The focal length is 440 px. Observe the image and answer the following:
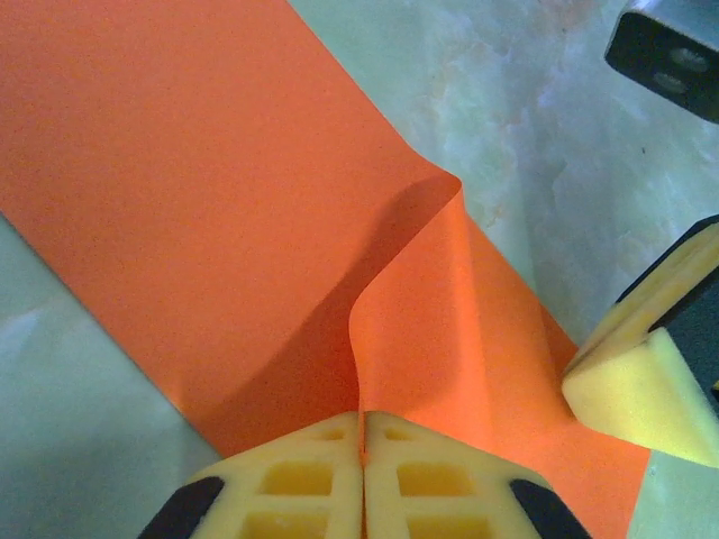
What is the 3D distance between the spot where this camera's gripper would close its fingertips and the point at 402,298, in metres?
0.033

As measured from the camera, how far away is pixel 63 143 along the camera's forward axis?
9.2 centimetres

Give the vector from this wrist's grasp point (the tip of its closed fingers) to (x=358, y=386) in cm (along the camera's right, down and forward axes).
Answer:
(-0.1, -0.2, 1.0)

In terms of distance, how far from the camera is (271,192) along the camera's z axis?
0.111 meters

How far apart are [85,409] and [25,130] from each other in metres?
0.058

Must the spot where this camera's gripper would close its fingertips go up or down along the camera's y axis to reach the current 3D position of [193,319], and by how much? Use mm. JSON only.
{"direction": "up", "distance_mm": 19}

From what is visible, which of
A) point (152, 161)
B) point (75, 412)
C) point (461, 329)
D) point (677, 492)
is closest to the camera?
point (75, 412)

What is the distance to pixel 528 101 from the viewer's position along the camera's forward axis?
0.600 feet

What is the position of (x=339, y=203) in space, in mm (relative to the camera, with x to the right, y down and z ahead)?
(-5, -18, 120)

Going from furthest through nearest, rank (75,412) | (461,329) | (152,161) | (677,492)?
(677,492)
(461,329)
(152,161)
(75,412)

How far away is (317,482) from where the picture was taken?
7.1 cm

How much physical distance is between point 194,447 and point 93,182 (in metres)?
0.059

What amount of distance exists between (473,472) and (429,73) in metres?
0.137

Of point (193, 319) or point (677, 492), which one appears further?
point (677, 492)

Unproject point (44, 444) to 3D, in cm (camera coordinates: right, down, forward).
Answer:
(-5.4, 3.0, 7.5)

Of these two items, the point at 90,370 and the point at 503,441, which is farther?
the point at 503,441

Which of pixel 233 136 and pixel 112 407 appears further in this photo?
pixel 233 136

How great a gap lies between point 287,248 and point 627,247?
146mm

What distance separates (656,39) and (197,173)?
12.2cm

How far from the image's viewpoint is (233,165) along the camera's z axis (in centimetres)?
10.9

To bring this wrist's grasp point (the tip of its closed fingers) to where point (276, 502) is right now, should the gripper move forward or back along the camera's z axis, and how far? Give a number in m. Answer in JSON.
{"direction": "back", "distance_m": 0.036}

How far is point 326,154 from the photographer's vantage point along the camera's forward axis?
0.406ft

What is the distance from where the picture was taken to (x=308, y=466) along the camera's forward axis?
7.1 centimetres

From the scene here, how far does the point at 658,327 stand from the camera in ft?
0.329

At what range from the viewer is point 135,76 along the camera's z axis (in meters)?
0.105

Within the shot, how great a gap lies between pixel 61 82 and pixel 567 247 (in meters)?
0.160

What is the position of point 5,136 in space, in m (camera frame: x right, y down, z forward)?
(-0.071, -0.027, 0.088)
